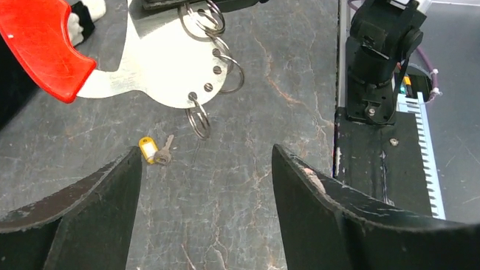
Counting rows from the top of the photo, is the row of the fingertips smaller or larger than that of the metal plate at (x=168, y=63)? larger
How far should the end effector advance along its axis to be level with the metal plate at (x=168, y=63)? roughly 0.023 metres
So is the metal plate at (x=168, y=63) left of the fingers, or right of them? left
